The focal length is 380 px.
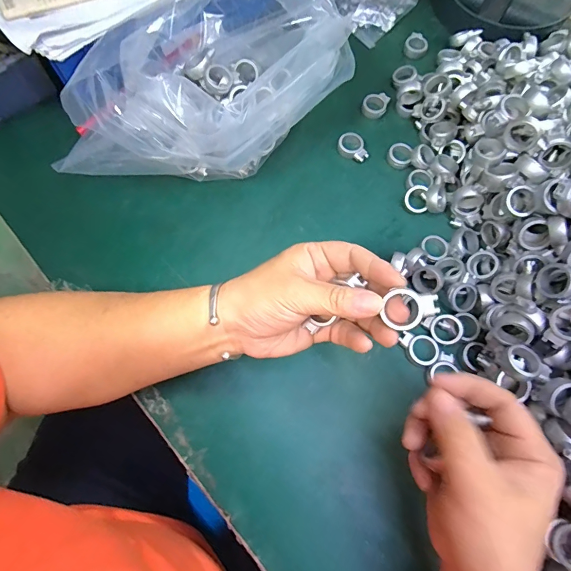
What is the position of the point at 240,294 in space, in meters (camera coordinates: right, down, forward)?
(-0.029, 0.006, 0.249)

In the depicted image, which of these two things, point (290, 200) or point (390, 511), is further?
point (290, 200)

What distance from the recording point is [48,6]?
1.035ft

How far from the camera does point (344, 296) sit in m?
0.23

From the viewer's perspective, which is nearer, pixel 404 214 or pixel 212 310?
pixel 212 310

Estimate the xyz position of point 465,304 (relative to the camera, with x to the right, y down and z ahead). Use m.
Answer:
(0.160, 0.017, 0.334)

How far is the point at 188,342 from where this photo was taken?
25.9cm

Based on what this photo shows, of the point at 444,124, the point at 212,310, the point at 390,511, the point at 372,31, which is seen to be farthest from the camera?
the point at 372,31

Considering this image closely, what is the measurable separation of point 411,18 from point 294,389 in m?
0.46

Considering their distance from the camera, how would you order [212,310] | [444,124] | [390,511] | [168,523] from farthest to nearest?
1. [444,124]
2. [168,523]
3. [390,511]
4. [212,310]

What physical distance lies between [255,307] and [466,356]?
194mm

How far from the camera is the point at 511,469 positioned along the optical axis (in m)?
0.20

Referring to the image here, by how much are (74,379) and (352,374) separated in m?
0.21

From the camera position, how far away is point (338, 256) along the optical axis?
0.844 feet

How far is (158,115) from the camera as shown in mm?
296

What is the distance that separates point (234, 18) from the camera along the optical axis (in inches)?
13.47

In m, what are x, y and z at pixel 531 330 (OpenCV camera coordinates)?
(0.180, 0.033, 0.275)

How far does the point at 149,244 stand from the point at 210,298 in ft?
0.45

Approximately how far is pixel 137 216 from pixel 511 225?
34.7 cm

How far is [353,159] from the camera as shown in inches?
15.34

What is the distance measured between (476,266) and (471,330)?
6.1 cm

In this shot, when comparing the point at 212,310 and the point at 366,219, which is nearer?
the point at 212,310

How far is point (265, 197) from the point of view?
372mm
